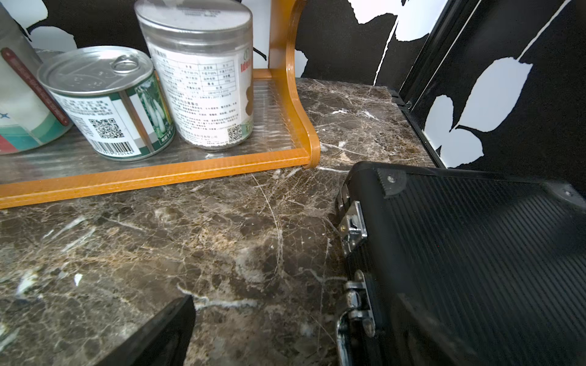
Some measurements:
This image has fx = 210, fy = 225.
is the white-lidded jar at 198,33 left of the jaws yes
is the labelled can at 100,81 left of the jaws yes
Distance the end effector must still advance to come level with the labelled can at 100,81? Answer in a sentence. To be level with the labelled can at 100,81, the gripper must still advance 4.3 in.
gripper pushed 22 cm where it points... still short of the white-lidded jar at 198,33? no
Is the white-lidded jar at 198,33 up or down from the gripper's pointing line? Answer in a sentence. In gripper coordinates, the vertical direction toward the white-lidded jar at 198,33 is up.
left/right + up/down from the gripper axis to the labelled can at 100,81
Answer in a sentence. To center the labelled can at 100,81 on the tool axis, the gripper moves 5.8 in to the left and 3.4 in up.
